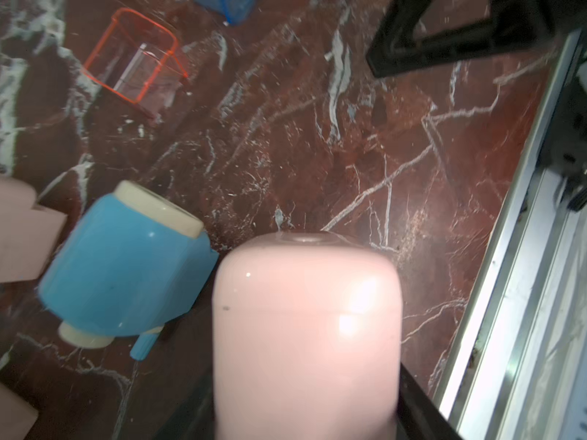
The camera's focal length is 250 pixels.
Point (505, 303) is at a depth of 0.198 m.
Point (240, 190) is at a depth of 0.213 m.
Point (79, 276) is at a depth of 0.120 m.
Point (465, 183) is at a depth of 0.213 m.
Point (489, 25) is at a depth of 0.093 m.
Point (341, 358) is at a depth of 0.063 m.
